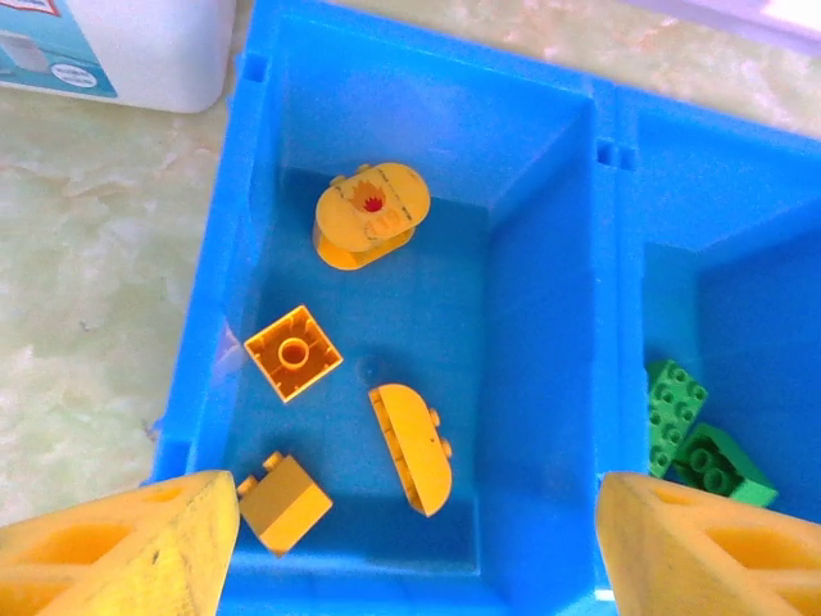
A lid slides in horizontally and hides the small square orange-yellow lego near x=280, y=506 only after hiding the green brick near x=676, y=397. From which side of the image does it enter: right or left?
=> right
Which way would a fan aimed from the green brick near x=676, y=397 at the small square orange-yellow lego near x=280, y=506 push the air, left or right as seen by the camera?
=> left
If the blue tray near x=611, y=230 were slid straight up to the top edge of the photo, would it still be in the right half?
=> yes
